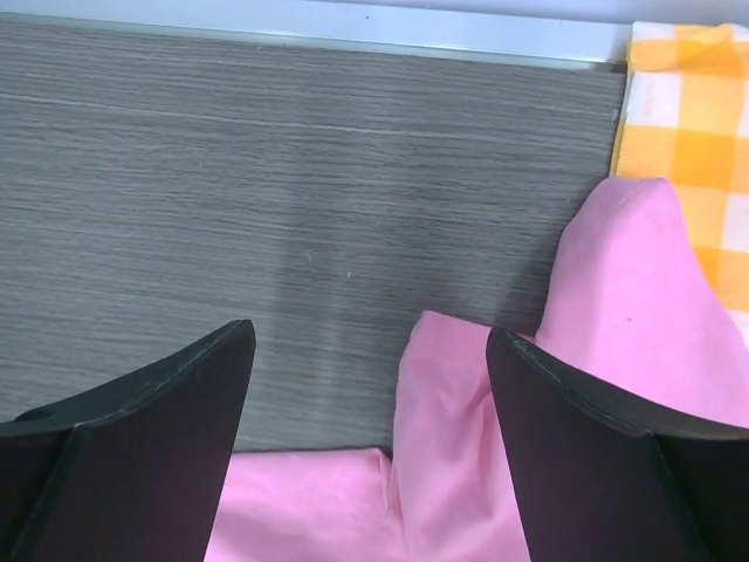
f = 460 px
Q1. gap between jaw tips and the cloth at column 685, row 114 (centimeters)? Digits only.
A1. 17.6

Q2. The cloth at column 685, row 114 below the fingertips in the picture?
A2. no

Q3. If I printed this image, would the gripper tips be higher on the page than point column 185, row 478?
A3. yes

